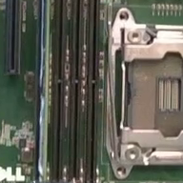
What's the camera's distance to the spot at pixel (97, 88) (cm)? 23.2 cm.
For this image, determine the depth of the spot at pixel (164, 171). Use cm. 24.5 cm.
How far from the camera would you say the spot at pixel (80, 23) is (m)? 0.227 m.
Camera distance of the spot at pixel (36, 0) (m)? 0.224 m.
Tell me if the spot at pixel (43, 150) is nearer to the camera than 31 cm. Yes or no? Yes.
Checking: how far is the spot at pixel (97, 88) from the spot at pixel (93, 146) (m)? 0.035 m.
